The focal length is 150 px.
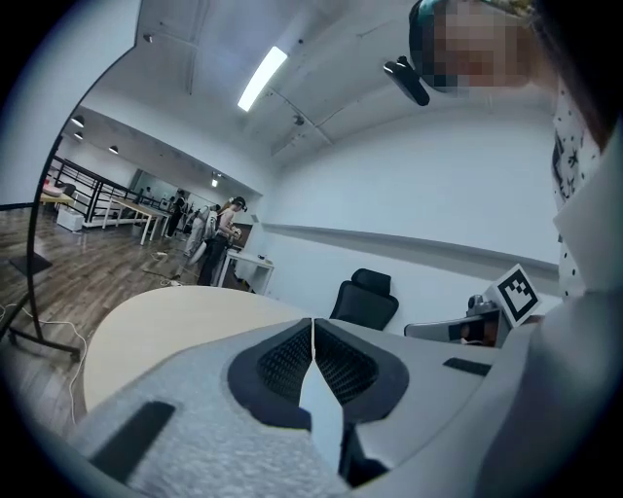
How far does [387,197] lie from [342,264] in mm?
798

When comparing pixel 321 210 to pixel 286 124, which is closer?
pixel 321 210

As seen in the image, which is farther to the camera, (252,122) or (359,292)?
(252,122)

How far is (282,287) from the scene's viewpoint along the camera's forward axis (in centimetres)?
215.3

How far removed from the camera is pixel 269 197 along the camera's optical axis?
3.377 meters

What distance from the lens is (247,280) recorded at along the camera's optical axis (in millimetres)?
3052

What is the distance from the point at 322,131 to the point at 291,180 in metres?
1.103

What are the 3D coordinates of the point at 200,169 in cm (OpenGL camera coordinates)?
(-381.1, 265.7, -407.7)

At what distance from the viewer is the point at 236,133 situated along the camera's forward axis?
2645 millimetres

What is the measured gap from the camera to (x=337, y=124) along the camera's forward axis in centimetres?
185.5

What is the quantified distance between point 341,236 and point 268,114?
8.862 feet

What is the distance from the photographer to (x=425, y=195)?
3.237ft

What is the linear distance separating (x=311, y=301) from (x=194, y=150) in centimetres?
352.2

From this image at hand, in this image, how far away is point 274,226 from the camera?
283.5cm

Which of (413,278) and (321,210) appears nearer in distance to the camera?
(413,278)

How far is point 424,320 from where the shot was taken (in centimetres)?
84.3

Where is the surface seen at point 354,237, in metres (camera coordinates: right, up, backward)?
(0.470, 0.091, -1.531)
